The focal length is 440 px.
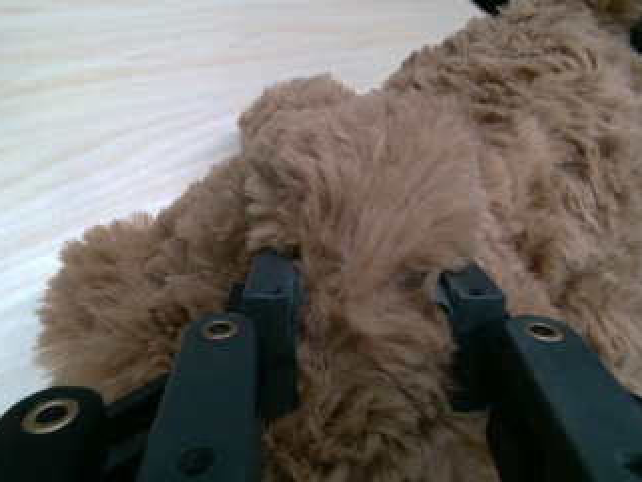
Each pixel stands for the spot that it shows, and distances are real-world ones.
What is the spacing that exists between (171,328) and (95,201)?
14.1cm

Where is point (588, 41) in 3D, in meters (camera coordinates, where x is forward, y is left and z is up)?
(0.158, -0.097, 0.073)

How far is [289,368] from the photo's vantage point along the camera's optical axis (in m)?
0.079

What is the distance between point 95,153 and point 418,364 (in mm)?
212

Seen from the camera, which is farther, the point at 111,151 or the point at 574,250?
the point at 111,151

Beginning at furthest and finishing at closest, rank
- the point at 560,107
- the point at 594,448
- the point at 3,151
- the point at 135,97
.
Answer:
1. the point at 135,97
2. the point at 3,151
3. the point at 560,107
4. the point at 594,448

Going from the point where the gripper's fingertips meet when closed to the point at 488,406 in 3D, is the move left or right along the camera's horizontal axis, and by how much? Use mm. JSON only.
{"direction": "right", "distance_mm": 22}

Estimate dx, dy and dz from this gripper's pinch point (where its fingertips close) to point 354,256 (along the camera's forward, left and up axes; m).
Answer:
(-0.023, 0.002, 0.004)

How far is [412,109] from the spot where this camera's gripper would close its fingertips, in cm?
4.7

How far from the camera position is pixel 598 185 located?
0.406 feet

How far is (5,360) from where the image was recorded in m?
0.164

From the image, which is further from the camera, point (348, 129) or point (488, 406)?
point (348, 129)

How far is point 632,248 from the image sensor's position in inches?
5.16

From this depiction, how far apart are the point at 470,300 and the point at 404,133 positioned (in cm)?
4.8

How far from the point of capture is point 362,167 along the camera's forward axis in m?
0.098

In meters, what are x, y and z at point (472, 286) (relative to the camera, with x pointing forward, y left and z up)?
(0.082, -0.028, -0.008)

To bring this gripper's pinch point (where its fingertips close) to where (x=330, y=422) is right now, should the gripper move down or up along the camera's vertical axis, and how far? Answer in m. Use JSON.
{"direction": "down", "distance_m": 0.027}

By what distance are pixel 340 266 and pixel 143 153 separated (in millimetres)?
188

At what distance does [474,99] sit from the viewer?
0.144 meters

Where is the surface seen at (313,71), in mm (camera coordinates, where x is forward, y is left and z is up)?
(332, 5, 129)

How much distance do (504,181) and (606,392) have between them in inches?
2.68

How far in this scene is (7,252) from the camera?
0.610 feet

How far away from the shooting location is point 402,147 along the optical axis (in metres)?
0.104

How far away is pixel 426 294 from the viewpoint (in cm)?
8.7

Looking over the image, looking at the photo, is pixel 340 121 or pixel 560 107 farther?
pixel 560 107

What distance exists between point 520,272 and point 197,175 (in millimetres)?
184

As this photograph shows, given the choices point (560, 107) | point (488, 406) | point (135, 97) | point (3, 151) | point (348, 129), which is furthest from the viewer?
point (135, 97)
